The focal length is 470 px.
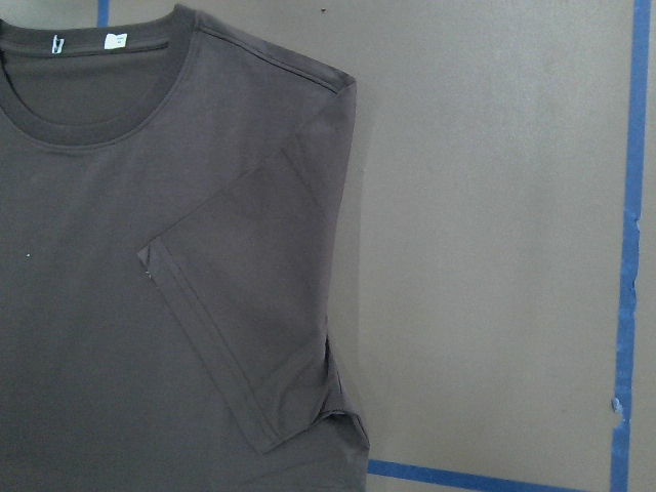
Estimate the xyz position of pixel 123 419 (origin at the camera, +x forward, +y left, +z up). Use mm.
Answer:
(352, 153, -130)

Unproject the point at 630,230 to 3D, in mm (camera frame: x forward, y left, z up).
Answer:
(301, -192, 9)

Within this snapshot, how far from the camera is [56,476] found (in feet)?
1.17

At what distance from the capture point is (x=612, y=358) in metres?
0.30

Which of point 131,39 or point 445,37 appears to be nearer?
point 445,37

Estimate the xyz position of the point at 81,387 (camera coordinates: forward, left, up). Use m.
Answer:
(0.360, 0.189, -0.109)

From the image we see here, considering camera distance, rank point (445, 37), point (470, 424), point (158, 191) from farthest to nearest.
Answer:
point (158, 191) > point (445, 37) > point (470, 424)

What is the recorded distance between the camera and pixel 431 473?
31.1cm

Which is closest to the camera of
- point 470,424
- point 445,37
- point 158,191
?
point 470,424

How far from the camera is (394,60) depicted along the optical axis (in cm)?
33.9

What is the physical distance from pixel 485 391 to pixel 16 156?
15.97 inches

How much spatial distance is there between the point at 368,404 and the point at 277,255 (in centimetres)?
12.1

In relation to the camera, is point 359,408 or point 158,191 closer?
point 359,408

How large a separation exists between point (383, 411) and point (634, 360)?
0.16 metres

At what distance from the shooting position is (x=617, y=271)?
30.0 centimetres

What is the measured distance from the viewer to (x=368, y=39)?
34.4 centimetres

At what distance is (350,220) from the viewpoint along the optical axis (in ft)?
1.10

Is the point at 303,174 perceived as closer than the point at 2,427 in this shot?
Yes

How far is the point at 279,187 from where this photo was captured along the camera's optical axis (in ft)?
1.13

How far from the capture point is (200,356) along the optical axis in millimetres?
345

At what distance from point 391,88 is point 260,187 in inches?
4.61

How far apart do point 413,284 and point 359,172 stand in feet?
0.29

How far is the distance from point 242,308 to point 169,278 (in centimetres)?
6.2
